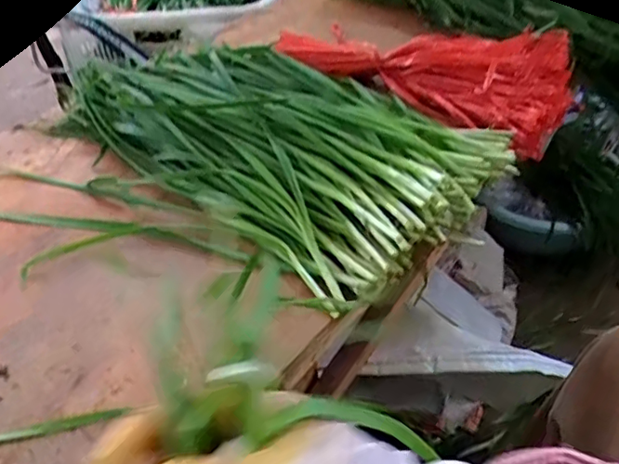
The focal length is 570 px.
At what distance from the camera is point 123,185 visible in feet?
1.746

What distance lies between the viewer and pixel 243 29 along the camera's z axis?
745 millimetres

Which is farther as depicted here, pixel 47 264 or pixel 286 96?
pixel 286 96

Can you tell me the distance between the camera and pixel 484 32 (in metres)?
0.653

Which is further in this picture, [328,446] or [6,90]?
[6,90]

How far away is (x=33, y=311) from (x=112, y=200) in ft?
0.417

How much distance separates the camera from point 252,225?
1.585 feet

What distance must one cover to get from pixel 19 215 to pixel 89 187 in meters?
0.065

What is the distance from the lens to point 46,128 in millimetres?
612

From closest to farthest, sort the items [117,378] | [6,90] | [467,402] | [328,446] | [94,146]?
1. [328,446]
2. [117,378]
3. [94,146]
4. [467,402]
5. [6,90]

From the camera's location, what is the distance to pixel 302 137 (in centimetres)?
48.9

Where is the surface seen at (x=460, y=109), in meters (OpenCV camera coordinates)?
(0.149, -0.121, 0.563)

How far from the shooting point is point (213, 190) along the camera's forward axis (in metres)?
0.511

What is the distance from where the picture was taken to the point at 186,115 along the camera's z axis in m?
0.545

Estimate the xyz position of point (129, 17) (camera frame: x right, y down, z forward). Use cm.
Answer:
(-32.0, -38.3, 101.3)

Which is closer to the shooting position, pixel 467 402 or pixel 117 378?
pixel 117 378

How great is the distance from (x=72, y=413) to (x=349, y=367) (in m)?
0.212

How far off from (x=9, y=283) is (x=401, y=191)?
1.058 feet

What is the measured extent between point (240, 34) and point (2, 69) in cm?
115.0

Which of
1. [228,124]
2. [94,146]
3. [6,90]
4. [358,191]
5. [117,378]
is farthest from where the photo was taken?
[6,90]

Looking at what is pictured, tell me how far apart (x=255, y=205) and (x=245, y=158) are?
0.046 metres

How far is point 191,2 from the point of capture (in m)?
1.077

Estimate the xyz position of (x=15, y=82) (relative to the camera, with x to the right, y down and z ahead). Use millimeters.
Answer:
(-765, -390, 1481)
